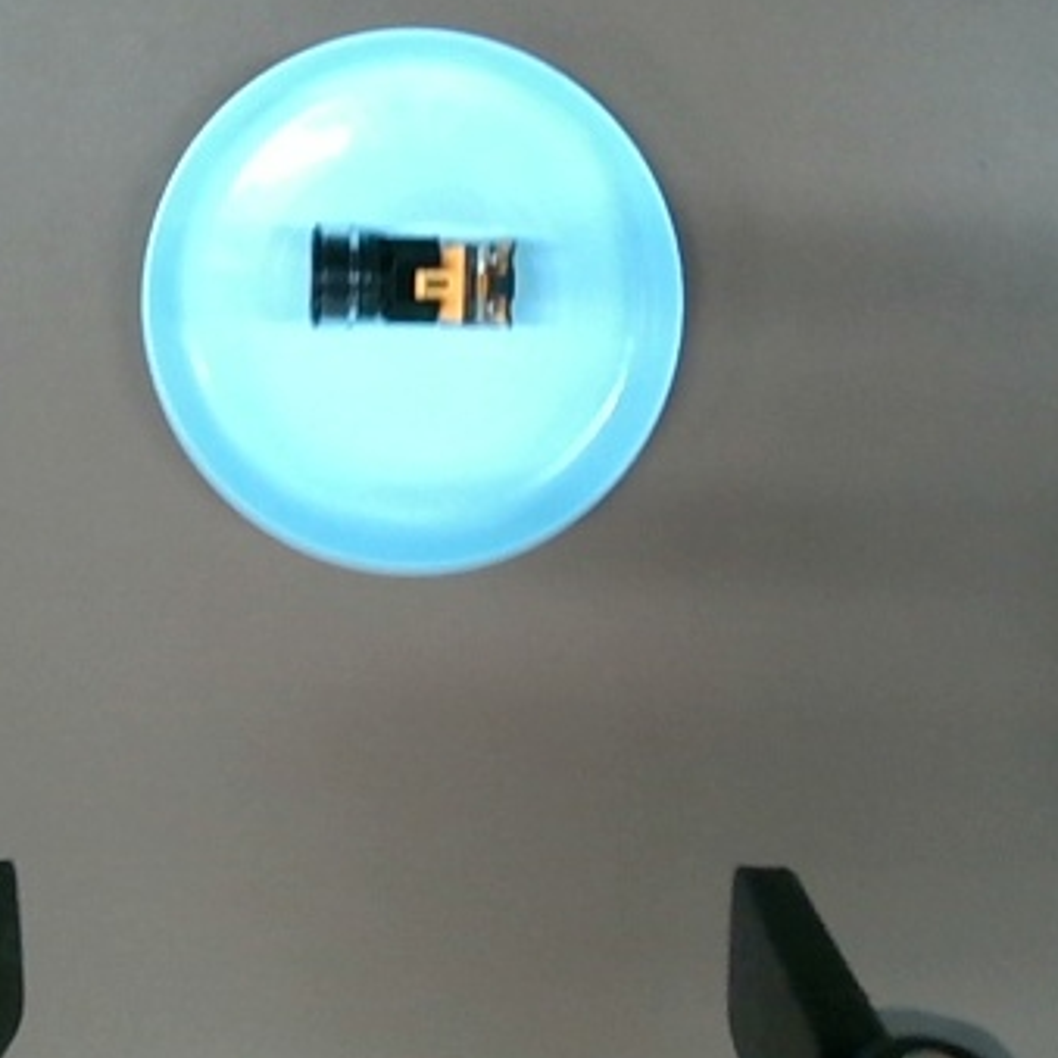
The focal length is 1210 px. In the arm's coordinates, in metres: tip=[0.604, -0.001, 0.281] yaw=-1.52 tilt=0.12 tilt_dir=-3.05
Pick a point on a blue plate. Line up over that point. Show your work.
Blue plate: pixel (388, 447)
Where the gripper would land: (418, 487)
Error right in the picture ≈ -0.010 m
Error up in the picture ≈ 0.016 m
Picture right, in the arm's axes = (cos(yaw), sin(yaw)) = (cos(-1.52), sin(-1.52)) = (0.051, -0.999)
Picture up, in the arm's axes = (-sin(yaw), cos(yaw)) = (0.999, 0.051)
Move = error right × picture right + error up × picture up = -0.010 × (0.051, -0.999) + 0.016 × (0.999, 0.051) = (0.015, 0.011) m
Target = tip + move = (0.604, -0.001) + (0.015, 0.011) = (0.619, 0.010) m
Length of the move = √(0.015² + 0.011²) = 0.019 m
Already lined up (within 0.02 m)? 0.019 < 0.02, so yes
